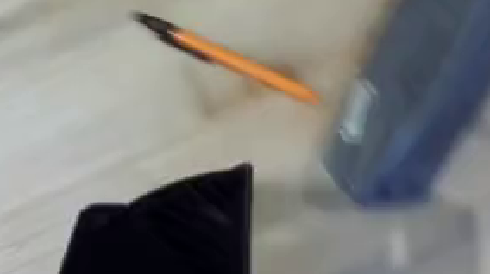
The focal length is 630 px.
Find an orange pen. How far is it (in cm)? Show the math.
Position in the image: (171, 33)
Edges: (135, 18), (317, 101)
Size in pixels = √((317 − 135)² + (101 − 18)²) = 200 px
Actual size ≈ 14.4 cm
Depth = focal length × actual size ÷ size in pixels = 630 × 14.4 ÷ 200 = 45.4 cm
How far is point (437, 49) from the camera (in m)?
0.370
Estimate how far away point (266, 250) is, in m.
0.432
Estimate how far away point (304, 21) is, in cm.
45.9
